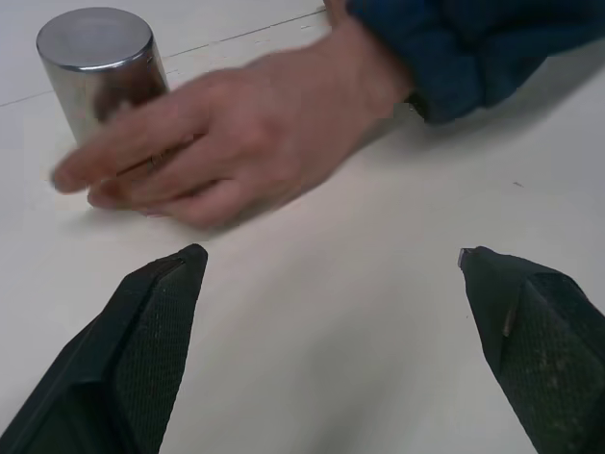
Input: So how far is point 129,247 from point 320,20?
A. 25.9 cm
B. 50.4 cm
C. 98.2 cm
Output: A.
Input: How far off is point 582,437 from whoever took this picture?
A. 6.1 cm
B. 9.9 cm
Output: A.
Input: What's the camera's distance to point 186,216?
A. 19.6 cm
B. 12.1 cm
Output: A.
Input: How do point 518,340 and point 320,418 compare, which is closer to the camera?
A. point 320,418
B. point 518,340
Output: B.
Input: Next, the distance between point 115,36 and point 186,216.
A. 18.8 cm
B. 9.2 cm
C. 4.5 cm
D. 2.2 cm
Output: B.
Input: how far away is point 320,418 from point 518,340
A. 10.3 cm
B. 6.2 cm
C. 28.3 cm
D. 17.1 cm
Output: A.
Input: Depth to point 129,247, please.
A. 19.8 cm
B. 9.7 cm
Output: A.
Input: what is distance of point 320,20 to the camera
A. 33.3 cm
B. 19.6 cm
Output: A.
